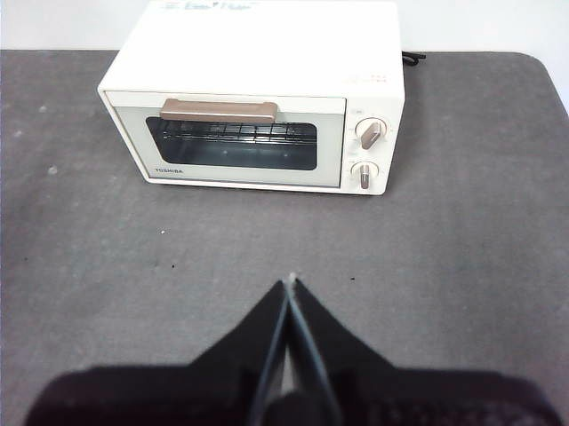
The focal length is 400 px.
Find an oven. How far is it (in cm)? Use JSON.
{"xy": [257, 106], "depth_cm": 46.2}
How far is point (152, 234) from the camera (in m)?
0.587
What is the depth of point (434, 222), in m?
0.589
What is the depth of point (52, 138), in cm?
70.8
